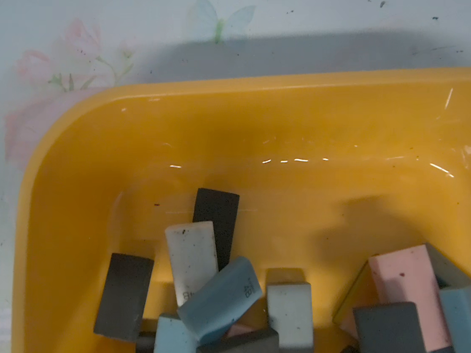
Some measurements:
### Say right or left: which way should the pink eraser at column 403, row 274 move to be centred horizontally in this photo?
left

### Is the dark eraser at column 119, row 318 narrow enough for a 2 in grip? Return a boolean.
true

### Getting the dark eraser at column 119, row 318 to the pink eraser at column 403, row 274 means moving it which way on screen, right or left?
right

